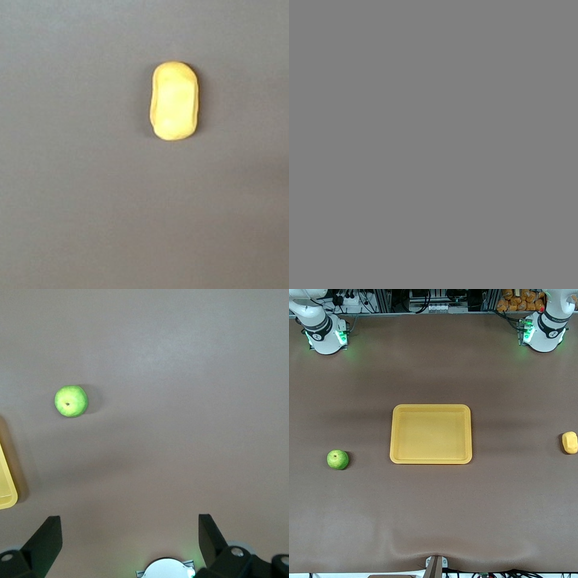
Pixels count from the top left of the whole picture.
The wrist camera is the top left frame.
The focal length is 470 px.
1. How wide is the potato near 177,102 from the gripper's point of view? I need it in inches.
2.3 inches
2. How far into the scene is the potato near 177,102, counting from the camera? I need it in inches.
21.3 inches
3. Longest side of the potato near 177,102 — how long? I need it in inches.
3.7 inches
